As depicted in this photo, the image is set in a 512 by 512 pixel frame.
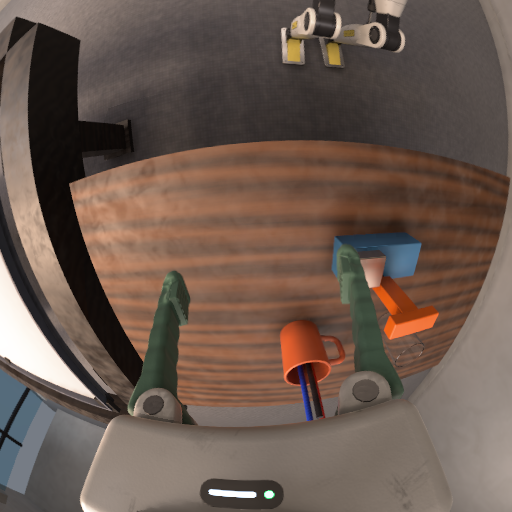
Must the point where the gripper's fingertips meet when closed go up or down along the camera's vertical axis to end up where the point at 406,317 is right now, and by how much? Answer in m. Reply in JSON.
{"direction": "down", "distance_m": 0.057}

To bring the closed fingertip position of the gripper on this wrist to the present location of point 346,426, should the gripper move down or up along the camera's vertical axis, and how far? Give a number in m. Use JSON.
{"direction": "down", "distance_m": 0.027}

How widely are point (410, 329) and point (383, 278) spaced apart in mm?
99

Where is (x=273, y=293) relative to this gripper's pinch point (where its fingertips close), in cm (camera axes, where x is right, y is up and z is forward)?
(2.6, -4.8, 18.7)

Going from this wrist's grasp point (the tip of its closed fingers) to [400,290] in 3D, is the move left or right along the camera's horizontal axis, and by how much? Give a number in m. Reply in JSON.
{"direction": "right", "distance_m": 0.201}

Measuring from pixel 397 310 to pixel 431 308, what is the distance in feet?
0.164

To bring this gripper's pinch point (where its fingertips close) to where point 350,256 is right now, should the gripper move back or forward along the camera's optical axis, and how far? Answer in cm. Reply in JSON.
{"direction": "back", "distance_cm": 2.8}

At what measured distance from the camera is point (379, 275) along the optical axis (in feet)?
0.886

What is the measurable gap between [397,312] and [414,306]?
1.04 inches

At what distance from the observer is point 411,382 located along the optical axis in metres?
2.108

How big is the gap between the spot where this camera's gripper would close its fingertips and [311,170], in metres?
0.180

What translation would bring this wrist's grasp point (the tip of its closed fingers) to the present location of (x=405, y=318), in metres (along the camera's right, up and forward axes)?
(0.173, -0.058, 0.033)

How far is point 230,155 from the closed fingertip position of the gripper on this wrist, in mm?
176

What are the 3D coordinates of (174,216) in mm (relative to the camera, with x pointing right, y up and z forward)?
(-119, 58, 300)

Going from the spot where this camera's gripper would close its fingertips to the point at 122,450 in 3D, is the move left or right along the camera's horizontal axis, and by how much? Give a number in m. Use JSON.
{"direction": "left", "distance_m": 0.042}

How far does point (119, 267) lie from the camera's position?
0.337 metres

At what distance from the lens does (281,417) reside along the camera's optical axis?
87.55 inches

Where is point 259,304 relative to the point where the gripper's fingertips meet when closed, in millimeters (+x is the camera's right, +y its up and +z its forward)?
(3, -69, 197)

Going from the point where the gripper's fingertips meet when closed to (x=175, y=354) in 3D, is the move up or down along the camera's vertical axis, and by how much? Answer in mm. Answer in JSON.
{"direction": "down", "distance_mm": 41}

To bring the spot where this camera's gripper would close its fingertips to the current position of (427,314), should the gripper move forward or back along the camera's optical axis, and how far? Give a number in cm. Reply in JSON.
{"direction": "forward", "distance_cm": 2.9}
